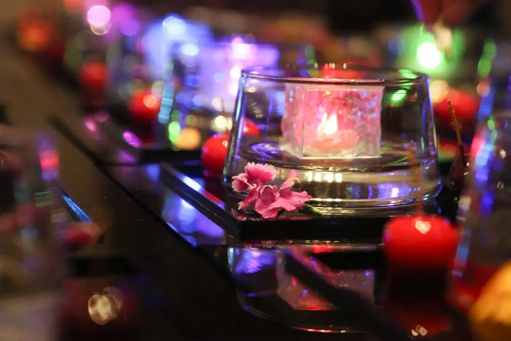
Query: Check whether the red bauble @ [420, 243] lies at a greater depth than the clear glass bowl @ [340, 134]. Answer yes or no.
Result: no
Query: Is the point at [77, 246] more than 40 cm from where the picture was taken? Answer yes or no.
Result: yes
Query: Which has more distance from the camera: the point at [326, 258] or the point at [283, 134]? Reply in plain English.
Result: It's the point at [283, 134].
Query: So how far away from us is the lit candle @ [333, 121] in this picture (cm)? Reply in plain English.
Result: I'd estimate 65.5 cm.
